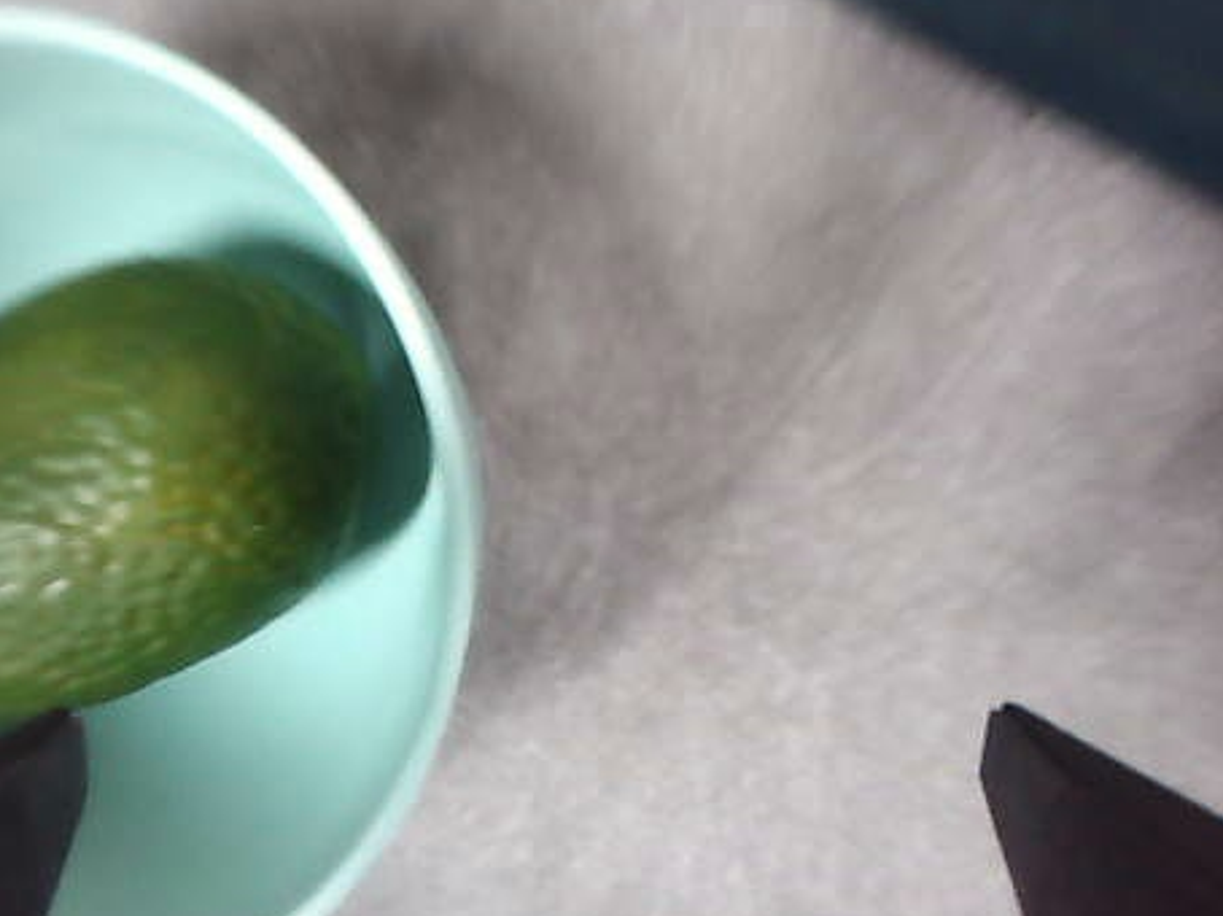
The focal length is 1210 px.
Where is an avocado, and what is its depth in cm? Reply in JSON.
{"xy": [82, 518], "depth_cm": 13.8}
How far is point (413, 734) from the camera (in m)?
0.152
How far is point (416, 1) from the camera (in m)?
0.185
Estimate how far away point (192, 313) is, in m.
0.153
